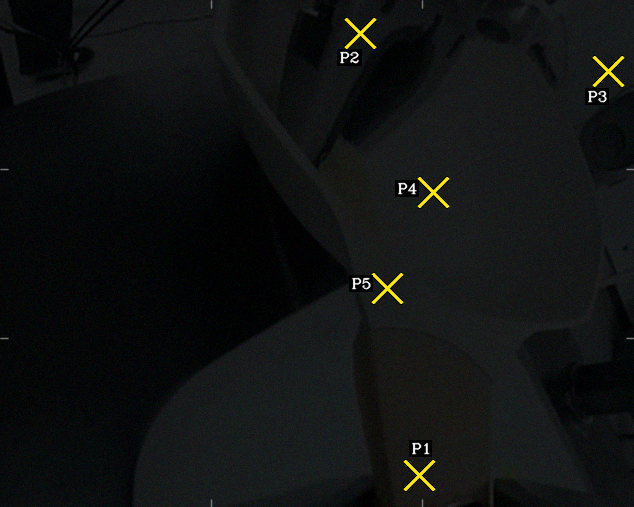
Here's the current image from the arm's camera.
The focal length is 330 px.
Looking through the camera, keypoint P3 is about one hundred sixty-five centimetres away.
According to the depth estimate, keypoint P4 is twenty-seven centimetres from the camera.
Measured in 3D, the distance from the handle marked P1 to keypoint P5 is six centimetres.
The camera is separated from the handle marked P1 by eight centimetres.
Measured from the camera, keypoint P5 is twelve centimetres away.
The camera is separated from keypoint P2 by thirteen centimetres.
